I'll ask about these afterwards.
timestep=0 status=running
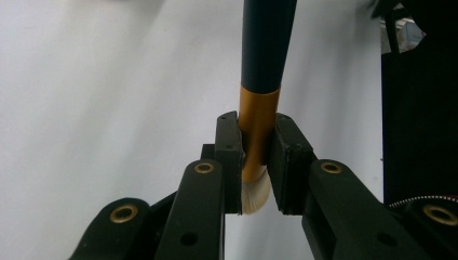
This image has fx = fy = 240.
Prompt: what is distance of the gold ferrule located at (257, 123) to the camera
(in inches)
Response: 3.5 inches

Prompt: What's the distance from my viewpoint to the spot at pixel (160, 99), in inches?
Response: 8.7 inches

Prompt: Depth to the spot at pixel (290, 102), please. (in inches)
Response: 9.0 inches

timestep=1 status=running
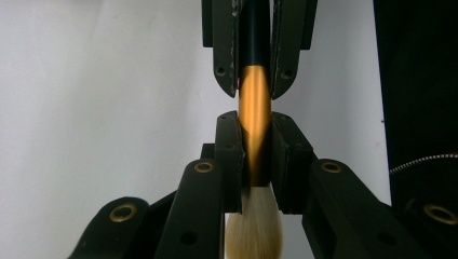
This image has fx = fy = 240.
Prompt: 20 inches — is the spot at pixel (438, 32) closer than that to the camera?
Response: yes

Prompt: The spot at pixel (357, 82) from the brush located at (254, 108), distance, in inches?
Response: 5.7 inches

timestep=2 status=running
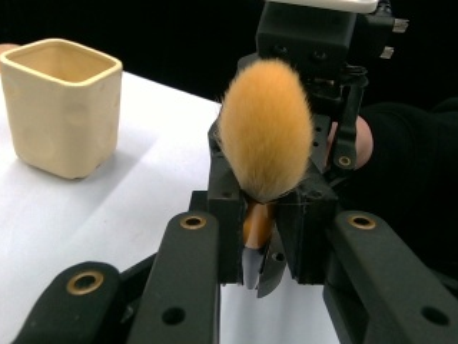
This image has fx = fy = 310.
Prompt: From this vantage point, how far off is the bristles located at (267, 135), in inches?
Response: 3.0 inches

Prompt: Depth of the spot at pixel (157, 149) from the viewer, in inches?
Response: 15.5 inches

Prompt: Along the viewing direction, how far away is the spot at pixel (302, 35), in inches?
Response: 5.5 inches

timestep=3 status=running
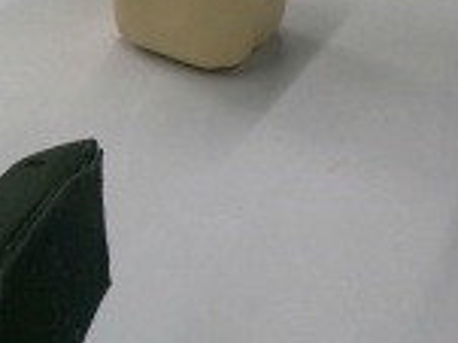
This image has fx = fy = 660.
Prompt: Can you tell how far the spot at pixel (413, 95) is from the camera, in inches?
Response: 14.4 inches

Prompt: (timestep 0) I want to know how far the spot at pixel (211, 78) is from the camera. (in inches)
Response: 9.1 inches

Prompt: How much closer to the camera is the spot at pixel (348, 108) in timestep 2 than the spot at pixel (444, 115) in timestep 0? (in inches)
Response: 2.7 inches

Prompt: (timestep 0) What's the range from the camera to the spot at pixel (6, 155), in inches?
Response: 7.6 inches

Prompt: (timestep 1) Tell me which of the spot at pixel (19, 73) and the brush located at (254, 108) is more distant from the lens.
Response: the spot at pixel (19, 73)

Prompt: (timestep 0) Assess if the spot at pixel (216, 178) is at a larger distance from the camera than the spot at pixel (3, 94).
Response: no

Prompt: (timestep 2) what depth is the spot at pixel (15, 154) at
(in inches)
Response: 12.7 inches

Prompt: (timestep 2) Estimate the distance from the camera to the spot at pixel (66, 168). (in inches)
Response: 11.9 inches

